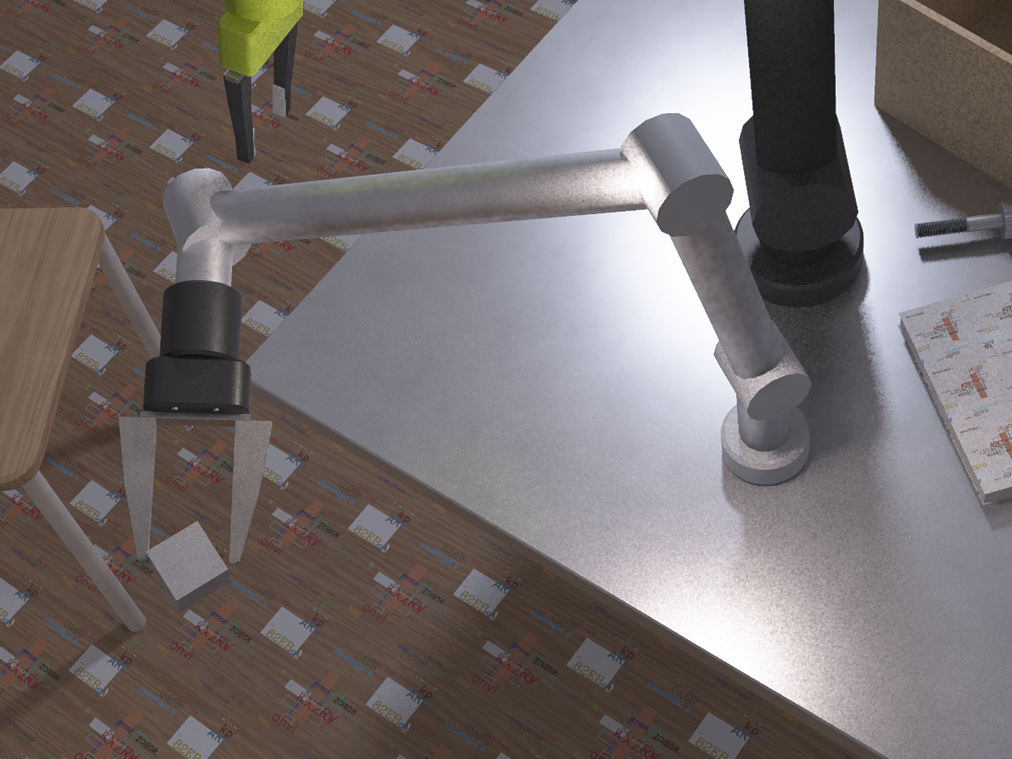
**Question:** Distance from camera: which is greater, the bolt at (971, 223) or the block at (188, 566)?
A: the block
B: the bolt
**Answer:** B

**Question:** Find the depth of the point at (980, 24).
A: 0.4 m
B: 0.9 m
C: 1.9 m
**Answer:** C

**Question:** Estimate depth: the point at (763, 262).
A: 4.3 m
B: 1.7 m
C: 2.7 m
D: 6.9 m
**Answer:** B

**Question:** which one closer to camera, the point at (945, 298) or the point at (545, 166)?
A: the point at (545, 166)
B: the point at (945, 298)
**Answer:** A

**Question:** Is the point at (197, 632) located more distant from the camera compared to the point at (1010, 90)?
A: No
B: Yes
**Answer:** B

